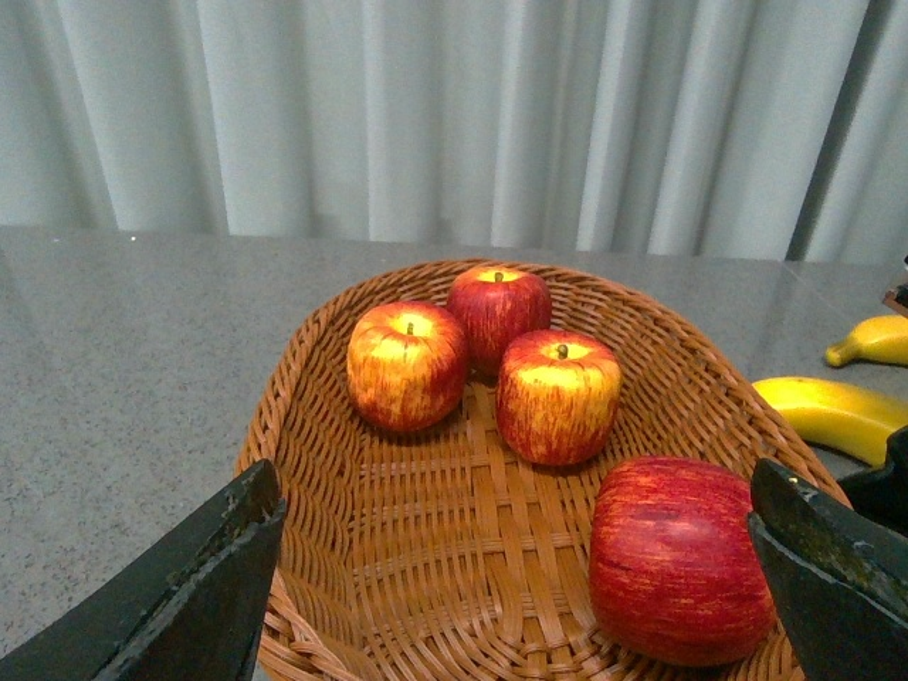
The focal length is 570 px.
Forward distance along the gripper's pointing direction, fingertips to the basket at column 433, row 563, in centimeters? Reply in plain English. Along where the gripper points, the separation between its tips and the basket at column 433, row 563 is 9.2 centimeters.
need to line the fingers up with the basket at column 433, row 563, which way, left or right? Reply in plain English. Relative to my fingers, the basket at column 433, row 563 is on my left.
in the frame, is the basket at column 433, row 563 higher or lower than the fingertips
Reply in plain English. In the frame, the basket at column 433, row 563 appears lower than the fingertips.
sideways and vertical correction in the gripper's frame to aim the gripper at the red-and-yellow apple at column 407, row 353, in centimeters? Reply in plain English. To line the gripper up with the red-and-yellow apple at column 407, row 353 in its own frame, it should move 3.2 centimeters left and 7.9 centimeters down.
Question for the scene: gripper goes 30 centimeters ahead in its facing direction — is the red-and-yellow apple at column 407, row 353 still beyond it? no
